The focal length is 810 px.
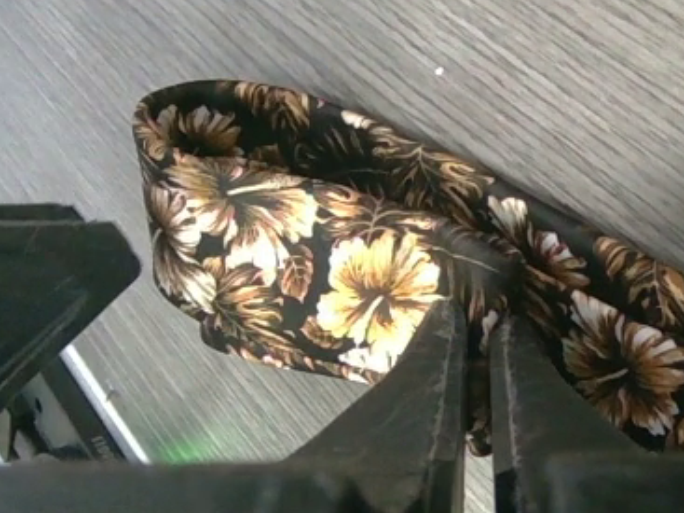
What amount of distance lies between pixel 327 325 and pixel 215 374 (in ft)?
0.315

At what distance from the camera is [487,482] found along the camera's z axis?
0.545 ft

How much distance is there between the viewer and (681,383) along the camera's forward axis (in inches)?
4.45

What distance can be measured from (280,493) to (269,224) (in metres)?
0.124

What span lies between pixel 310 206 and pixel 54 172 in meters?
0.180

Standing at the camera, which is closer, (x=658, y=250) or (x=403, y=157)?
(x=658, y=250)

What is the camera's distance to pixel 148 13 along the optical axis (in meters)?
0.236

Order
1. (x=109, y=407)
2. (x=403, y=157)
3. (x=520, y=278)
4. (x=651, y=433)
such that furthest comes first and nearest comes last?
1. (x=109, y=407)
2. (x=403, y=157)
3. (x=520, y=278)
4. (x=651, y=433)

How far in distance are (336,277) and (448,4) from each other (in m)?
0.055

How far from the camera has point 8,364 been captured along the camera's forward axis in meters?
0.157

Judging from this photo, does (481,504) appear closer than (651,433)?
No

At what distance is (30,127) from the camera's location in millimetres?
316

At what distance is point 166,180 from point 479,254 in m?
0.069

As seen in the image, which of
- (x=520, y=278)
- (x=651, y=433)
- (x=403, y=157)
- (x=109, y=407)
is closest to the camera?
(x=651, y=433)

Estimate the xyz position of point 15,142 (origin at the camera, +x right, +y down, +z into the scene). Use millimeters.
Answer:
(-120, -43, 331)

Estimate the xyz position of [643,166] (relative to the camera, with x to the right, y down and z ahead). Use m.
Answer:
(0.049, -0.014, 0.124)

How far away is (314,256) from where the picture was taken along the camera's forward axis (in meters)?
0.157

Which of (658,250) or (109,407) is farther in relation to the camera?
(109,407)

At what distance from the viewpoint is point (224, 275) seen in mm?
169

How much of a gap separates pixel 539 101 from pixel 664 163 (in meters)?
0.027

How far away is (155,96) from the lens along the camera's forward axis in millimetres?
185

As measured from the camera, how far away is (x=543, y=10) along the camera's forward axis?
0.133m

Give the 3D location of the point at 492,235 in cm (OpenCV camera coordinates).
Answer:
(2.8, -0.4, 14.5)
